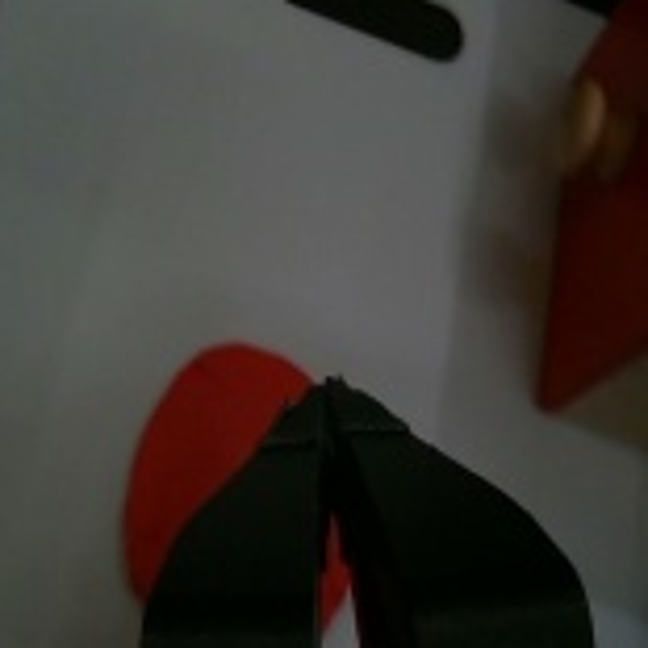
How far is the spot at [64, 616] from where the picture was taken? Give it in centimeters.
19.5

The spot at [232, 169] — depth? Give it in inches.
9.5

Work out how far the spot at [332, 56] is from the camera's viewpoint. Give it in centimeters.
26.0

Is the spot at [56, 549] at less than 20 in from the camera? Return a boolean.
true

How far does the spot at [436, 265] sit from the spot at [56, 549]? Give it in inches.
5.9

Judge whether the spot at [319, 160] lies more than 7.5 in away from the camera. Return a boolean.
true

